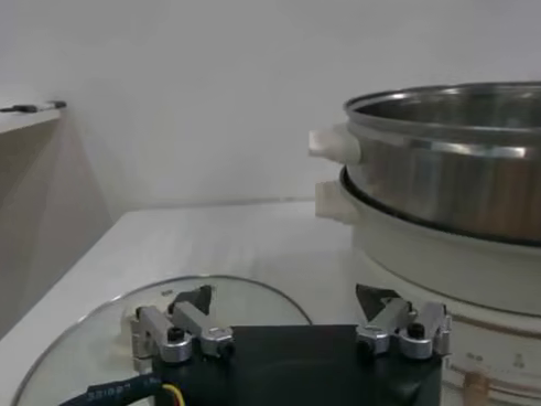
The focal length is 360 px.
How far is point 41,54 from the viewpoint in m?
0.64

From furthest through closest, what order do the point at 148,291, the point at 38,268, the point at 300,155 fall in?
the point at 38,268, the point at 300,155, the point at 148,291

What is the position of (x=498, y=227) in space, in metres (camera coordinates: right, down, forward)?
(0.145, 0.016, 0.230)

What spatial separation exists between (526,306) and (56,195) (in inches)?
30.74

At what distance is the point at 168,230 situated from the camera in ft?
2.06

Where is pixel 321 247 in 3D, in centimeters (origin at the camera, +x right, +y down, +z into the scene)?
(7.5, 6.6, 53.8)

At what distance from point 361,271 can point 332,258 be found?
0.16 metres

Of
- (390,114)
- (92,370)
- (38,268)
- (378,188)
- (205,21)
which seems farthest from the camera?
(38,268)

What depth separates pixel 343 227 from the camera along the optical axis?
0.59m

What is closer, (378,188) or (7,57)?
(378,188)

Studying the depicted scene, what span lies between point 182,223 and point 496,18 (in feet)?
2.04

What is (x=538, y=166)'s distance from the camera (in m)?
0.21

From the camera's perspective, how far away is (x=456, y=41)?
60.1 centimetres

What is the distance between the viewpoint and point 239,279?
0.47 m

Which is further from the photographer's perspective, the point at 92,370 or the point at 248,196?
the point at 248,196

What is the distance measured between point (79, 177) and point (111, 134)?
0.12m

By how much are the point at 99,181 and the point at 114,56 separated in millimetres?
239

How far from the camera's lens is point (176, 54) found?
2.061 feet

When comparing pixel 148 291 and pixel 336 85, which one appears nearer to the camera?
pixel 148 291

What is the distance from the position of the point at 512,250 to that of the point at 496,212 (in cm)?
2.7

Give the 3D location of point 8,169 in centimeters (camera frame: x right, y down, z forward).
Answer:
(-52.2, -6.7, 70.7)

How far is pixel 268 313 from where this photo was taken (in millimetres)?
403

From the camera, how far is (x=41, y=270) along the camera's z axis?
0.79 metres
